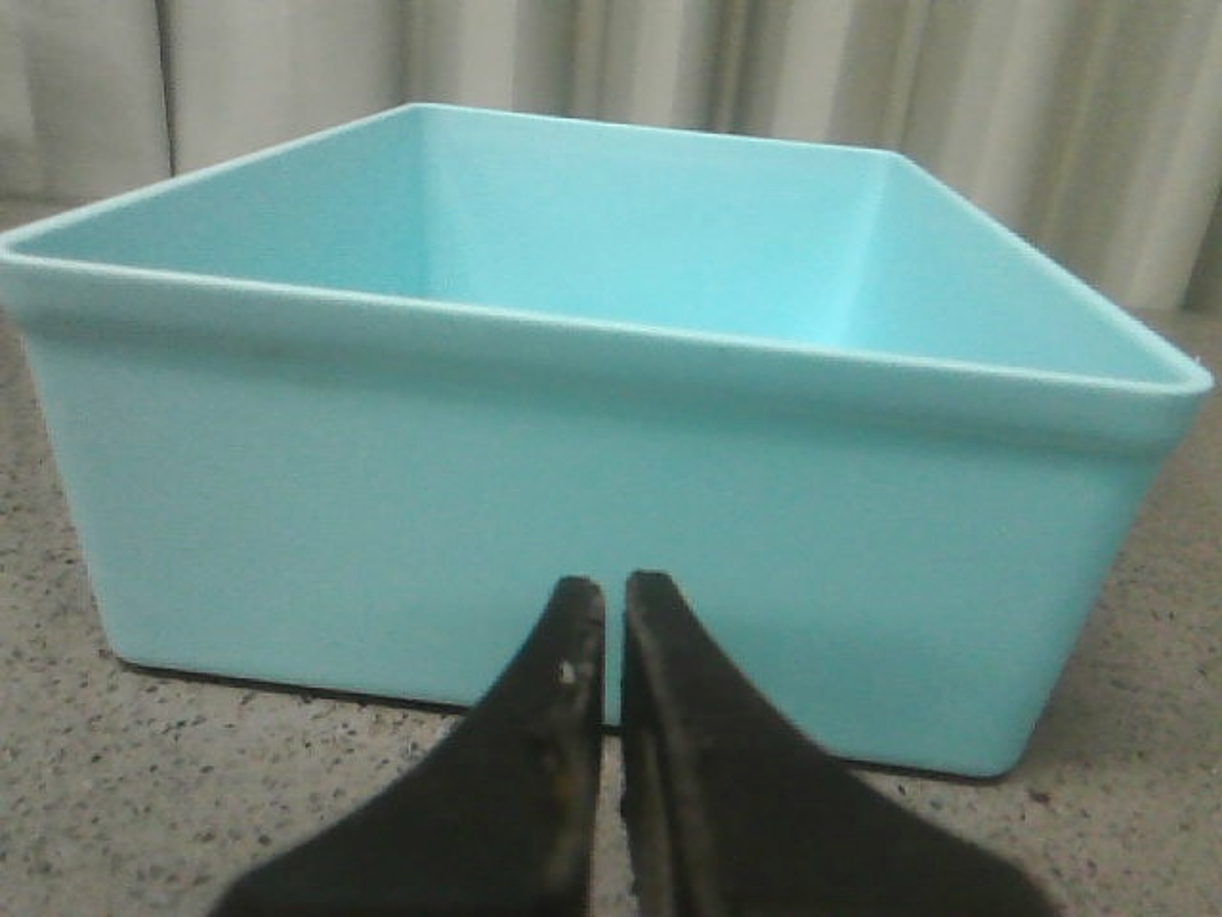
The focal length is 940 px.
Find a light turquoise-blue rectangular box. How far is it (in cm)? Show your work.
Pixel: (401, 367)
Edge pixels: (28, 343), (1144, 491)
Apparent size = √((1144 - 28)² + (491 - 343)²) = 1126 px
Real size ≈ 21.6 cm
Depth = focal length × real size / apparent size = 940 × 21.6 / 1126 = 18.0 cm
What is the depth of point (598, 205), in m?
0.46
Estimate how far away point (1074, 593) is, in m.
0.19
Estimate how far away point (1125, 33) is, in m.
0.60
